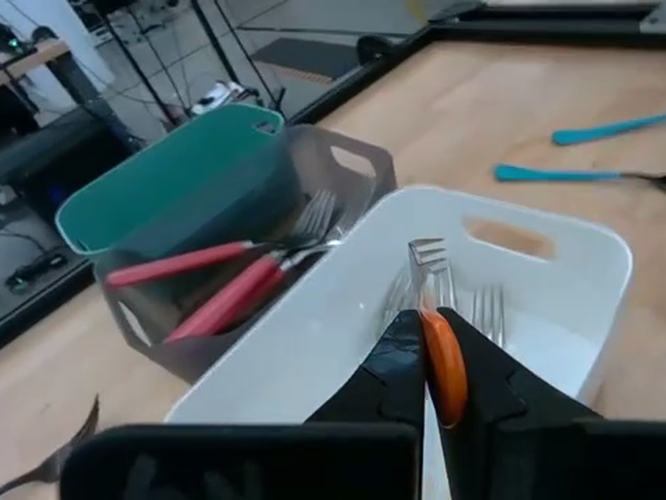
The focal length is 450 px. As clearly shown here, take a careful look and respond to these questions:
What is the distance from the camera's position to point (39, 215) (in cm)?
229.0

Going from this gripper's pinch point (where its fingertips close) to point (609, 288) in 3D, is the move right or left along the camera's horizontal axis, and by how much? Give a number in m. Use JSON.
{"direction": "right", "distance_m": 0.114}

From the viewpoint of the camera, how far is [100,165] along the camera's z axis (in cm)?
226.4

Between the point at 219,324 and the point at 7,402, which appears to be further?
the point at 7,402

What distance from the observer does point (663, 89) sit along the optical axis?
1.256 ft

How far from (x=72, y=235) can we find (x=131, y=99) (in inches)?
120.79

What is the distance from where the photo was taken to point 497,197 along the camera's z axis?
1.182 feet

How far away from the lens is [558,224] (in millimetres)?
211

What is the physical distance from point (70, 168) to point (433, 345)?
2478mm

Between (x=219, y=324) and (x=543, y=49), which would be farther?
(x=543, y=49)

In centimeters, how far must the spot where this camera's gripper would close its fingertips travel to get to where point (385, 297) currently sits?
18.2

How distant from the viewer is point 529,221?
0.223m

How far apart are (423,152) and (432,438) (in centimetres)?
29.1

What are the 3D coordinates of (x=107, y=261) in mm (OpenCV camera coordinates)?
(-163, 9, 342)

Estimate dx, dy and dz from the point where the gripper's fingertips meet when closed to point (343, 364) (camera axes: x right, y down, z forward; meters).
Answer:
(-0.013, 0.050, 0.168)

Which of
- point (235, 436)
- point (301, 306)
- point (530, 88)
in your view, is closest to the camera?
point (235, 436)

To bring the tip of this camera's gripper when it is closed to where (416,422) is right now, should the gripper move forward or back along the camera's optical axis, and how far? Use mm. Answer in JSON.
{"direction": "back", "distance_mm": 50}

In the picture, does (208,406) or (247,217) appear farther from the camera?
(247,217)

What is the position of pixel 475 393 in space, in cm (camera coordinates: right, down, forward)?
(2.1, 2.1, 6.4)

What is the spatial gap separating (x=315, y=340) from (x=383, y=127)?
0.317 m

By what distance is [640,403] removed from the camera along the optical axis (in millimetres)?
215

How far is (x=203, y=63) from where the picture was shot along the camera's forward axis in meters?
3.341

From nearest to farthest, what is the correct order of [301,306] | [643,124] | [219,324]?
[301,306]
[219,324]
[643,124]

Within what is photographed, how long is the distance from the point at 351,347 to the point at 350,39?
10.928ft

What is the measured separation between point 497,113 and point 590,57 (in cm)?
13.0

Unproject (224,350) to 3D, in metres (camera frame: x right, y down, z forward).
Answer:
(-0.064, 0.059, 0.271)

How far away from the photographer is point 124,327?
0.279 meters
